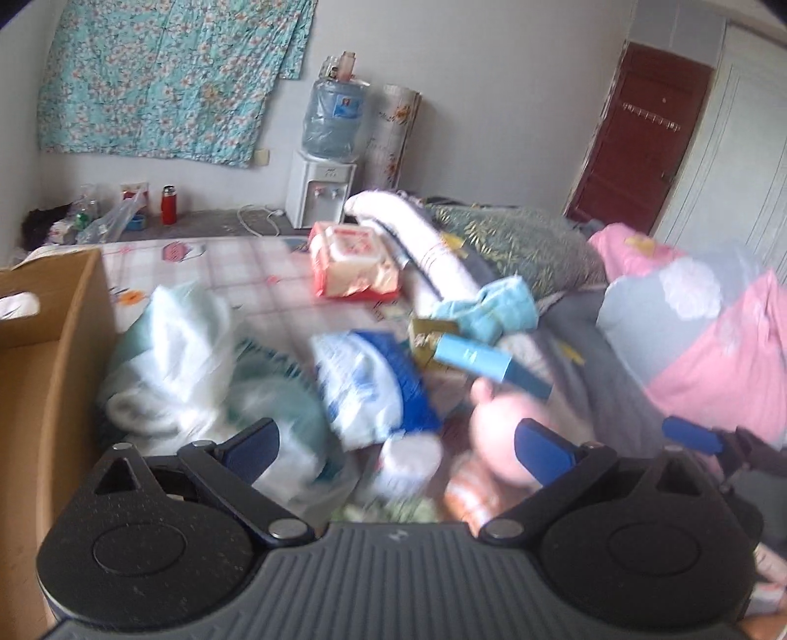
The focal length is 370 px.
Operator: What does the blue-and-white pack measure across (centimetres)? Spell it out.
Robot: Eight centimetres
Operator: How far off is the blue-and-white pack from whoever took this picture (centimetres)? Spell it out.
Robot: Twenty-eight centimetres
